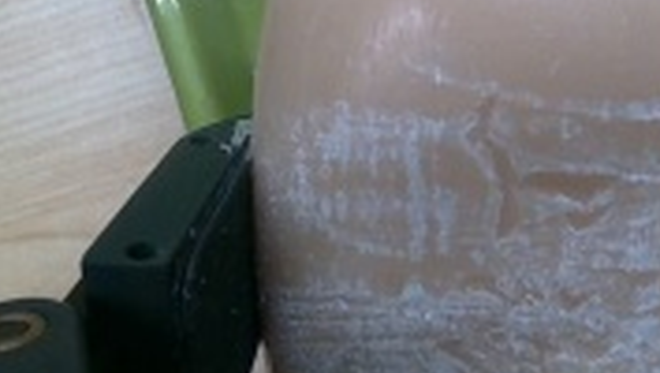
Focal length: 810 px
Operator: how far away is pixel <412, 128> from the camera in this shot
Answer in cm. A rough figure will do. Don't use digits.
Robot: Seven centimetres.
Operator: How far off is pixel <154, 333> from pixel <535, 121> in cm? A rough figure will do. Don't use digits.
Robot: Four centimetres.
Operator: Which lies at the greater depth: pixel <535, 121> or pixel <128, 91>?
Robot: Pixel <128, 91>.
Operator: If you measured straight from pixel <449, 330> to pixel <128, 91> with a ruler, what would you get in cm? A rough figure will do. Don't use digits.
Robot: Thirteen centimetres.
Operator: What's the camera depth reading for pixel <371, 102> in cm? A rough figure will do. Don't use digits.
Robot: Seven centimetres.
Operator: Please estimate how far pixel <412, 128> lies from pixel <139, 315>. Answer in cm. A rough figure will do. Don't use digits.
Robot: Three centimetres.
